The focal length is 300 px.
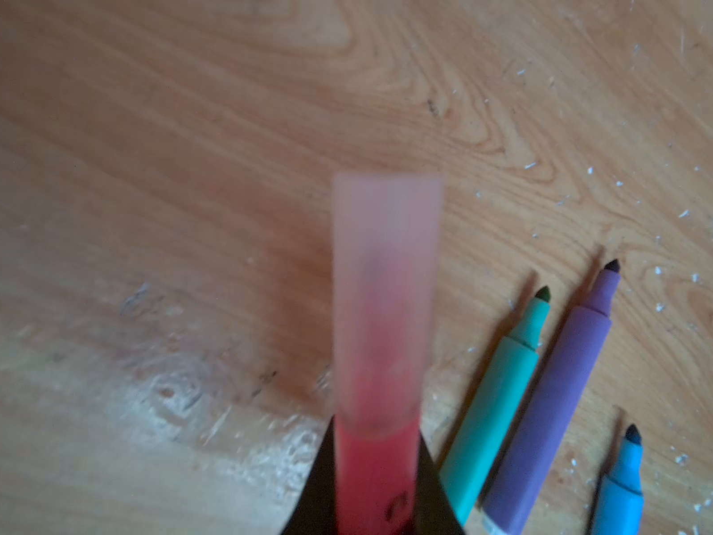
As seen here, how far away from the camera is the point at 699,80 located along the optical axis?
0.477ft

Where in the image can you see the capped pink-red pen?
(373,482)

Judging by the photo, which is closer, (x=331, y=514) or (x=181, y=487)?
(x=331, y=514)

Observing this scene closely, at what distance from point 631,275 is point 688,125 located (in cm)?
8.0

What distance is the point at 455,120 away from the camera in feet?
0.390

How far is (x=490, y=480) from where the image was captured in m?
0.135

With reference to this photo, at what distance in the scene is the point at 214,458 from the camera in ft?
0.362

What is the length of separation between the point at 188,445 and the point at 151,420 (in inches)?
0.58

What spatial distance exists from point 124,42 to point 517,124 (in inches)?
5.74

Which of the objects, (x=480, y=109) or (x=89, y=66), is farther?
(x=480, y=109)

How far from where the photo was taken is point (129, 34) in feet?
0.311

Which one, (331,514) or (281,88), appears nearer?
(331,514)

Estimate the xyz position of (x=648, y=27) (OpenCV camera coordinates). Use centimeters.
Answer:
(14.2, -10.9, 13.6)

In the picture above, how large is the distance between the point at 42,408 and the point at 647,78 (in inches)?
10.81

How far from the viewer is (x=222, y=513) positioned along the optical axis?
112 millimetres

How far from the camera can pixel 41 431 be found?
99 mm

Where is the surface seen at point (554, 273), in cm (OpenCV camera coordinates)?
(9.1, 0.2, 13.5)

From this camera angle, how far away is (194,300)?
10.5 centimetres
